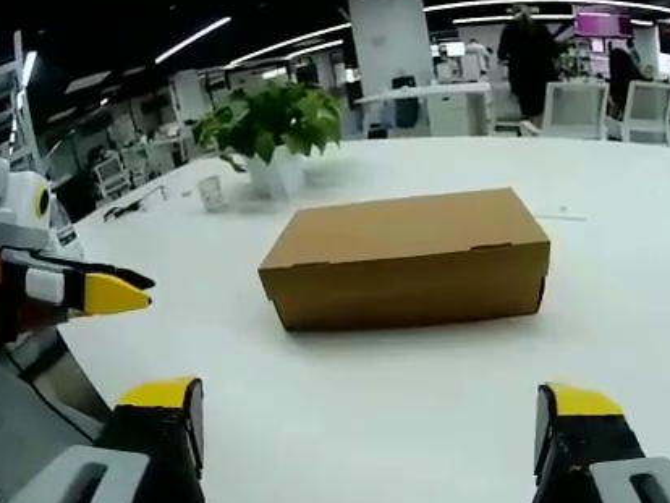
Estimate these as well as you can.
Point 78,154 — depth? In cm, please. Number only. 441.6
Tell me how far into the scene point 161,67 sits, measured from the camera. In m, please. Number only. 5.059
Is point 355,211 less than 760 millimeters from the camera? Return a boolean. True
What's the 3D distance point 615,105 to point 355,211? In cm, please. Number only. 260.8
